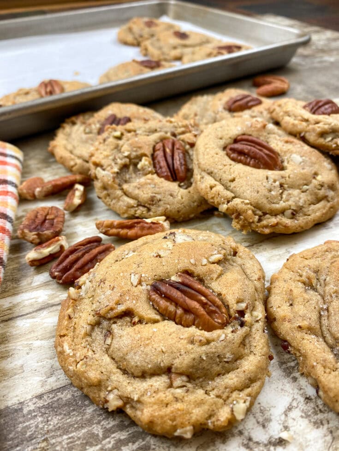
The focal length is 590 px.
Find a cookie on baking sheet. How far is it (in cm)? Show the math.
Location: (169, 332)
Edges: (57, 352), (264, 315)
Span in the image = sqrt((264 - 57)**2 + (352 - 315)**2) = 210 px
Actual span ~ 7.8 cm
Distance = focal length * actual span / span in the image = 590 * 7.8 / 210 = 21.9 cm
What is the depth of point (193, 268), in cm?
23.4
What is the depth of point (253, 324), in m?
0.223
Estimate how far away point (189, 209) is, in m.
0.285
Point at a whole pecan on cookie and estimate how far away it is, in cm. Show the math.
Location: (189, 303)
Edges: (151, 285), (228, 322)
Span in the image = sqrt((228 - 151)**2 + (322 - 285)**2) = 85 px
Actual span ~ 3.2 cm
Distance = focal length * actual span / span in the image = 590 * 3.2 / 85 = 22.2 cm
